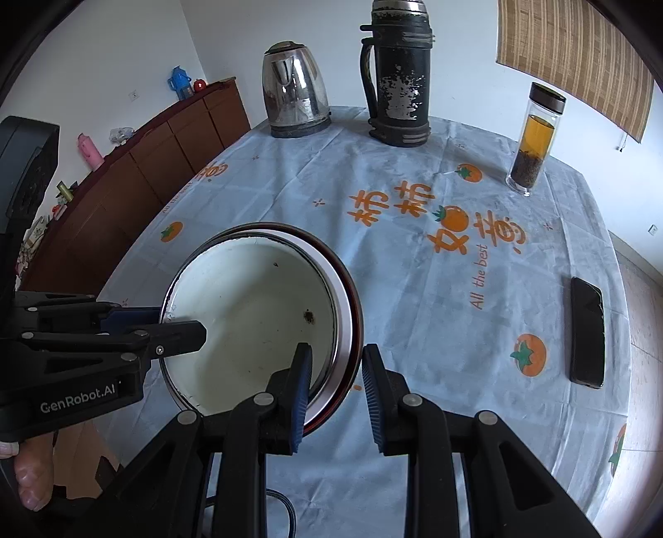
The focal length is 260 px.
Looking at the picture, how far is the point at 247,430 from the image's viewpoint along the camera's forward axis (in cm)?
6.1

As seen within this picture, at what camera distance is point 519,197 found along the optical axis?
36.0 centimetres

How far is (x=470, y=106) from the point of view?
1174mm

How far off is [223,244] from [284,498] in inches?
9.55

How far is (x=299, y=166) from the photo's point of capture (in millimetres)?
459

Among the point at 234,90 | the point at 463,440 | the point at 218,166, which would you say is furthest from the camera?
the point at 234,90

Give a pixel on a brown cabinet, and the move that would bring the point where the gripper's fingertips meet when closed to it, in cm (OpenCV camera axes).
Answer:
[137, 182], offset (-147.7, -80.4, 124.0)

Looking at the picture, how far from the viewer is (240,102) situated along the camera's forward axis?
187.5cm

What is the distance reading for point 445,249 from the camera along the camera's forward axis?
0.32 m

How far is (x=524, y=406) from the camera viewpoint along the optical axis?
198 mm

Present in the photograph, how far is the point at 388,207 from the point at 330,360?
1.028ft

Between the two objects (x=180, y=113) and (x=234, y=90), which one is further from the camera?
(x=234, y=90)

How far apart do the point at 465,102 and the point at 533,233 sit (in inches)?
58.52

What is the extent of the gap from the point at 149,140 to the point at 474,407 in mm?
2232

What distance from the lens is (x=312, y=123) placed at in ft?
1.71

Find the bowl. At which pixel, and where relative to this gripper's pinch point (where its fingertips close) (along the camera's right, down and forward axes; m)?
(249,315), offset (-0.059, -0.016, 0.037)

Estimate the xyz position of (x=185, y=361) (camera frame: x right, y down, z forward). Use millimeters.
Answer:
(-94, 48, 135)

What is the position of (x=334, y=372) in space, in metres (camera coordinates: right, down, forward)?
(0.000, 0.039, 0.108)

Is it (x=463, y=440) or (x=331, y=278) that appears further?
(x=331, y=278)
